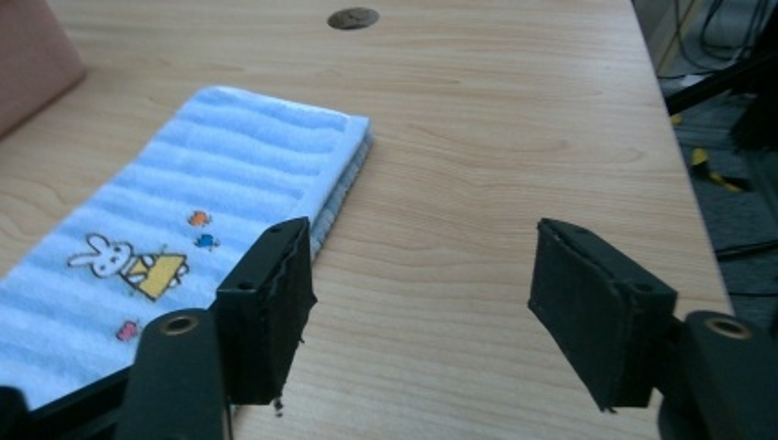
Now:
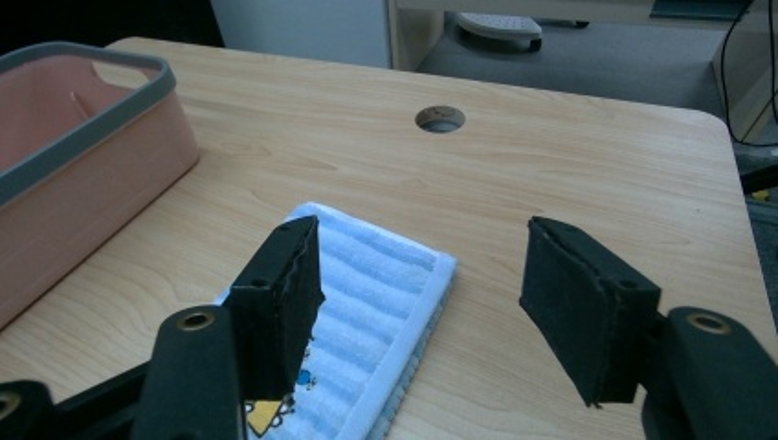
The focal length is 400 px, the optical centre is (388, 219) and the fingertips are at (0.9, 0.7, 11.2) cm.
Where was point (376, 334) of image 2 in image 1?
[284, 191]
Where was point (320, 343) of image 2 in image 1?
[224, 210]
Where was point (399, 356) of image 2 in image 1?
[311, 207]
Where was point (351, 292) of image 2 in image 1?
[257, 161]
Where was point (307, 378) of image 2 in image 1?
[209, 241]
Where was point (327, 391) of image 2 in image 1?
[231, 249]
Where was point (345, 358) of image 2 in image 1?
[251, 217]
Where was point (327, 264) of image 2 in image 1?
[230, 140]
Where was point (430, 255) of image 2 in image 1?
[340, 117]
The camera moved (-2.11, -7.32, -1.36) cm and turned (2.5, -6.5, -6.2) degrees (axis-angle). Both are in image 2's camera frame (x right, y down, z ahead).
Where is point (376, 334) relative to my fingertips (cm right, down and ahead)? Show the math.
Match in image 1: (284, 191)
Lens distortion: small
Without the rotation = (284, 191) rotated by (-2.5, 6.5, 6.2) degrees = (334, 201)
Disparity in y = 201 - 334 = -133 px
Pixels from centre = 201 - 219 = -18 px
Depth = (focal length * move down - pixels from centre * move ahead) / disparity = (400 * (-7.32) - (-18) * (-1.36)) / (-133) = (-2928 - 24.48) / (-133) = -2952.48 / (-133) = 22.2 cm
Right of the camera = (x - centre x) * depth / focal length = (376 - 388) * 22.2 / 400 = -0.7 cm
Down from the camera = (y - centre y) * depth / focal length = (334 - 219) * 22.2 / 400 = 6.4 cm
From the fingertips = (right, down, depth) - fingertips = (-0.7, 6.4, 22.2) - (0.9, 0.7, 11.2) = (-1.6, 5.7, 11.0) cm
Between the fingers? no
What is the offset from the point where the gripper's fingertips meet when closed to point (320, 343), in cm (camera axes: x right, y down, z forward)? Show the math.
Match in image 1: (224, 210)
Lens distortion: small
Without the rotation = (224, 210) rotated by (-2.5, 6.5, 6.2) degrees = (276, 213)
Disparity in y = 213 - 343 = -130 px
Pixels from centre = 213 - 219 = -6 px
Depth = (focal length * move down - pixels from centre * move ahead) / disparity = (400 * (-7.32) - (-6) * (-1.36)) / (-130) = (-2928 - 8.16) / (-130) = -2936.16 / (-130) = 22.6 cm
Right of the camera = (x - centre x) * depth / focal length = (320 - 388) * 22.6 / 400 = -3.8 cm
Down from the camera = (y - centre y) * depth / focal length = (343 - 219) * 22.6 / 400 = 7.0 cm
From the fingertips = (right, down, depth) - fingertips = (-3.8, 7.0, 22.6) - (0.9, 0.7, 11.2) = (-4.7, 6.3, 11.4) cm
Between the fingers? no
